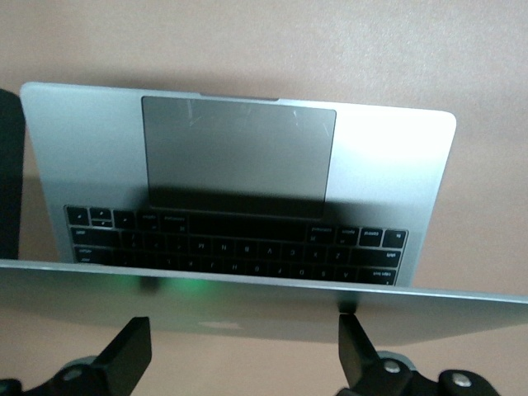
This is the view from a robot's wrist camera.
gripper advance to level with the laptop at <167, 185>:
84 mm.
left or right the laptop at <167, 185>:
Left.
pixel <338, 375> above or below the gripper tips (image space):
Below.
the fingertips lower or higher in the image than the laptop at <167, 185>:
Lower.
